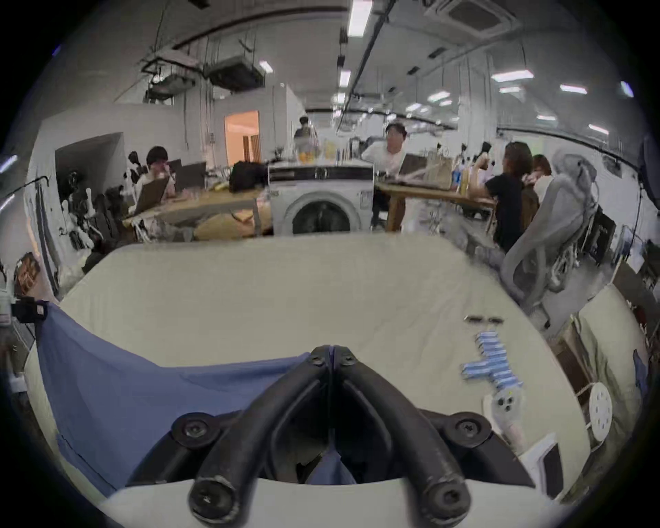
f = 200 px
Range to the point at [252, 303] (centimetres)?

~46.9 centimetres.

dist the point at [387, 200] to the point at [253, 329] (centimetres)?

~105.3 centimetres.

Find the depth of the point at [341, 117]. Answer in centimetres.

~574.6 centimetres.

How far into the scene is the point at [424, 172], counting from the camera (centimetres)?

~98.3 centimetres.

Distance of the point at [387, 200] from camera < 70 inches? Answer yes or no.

Yes.

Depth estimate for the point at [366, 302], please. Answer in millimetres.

~473 millimetres.

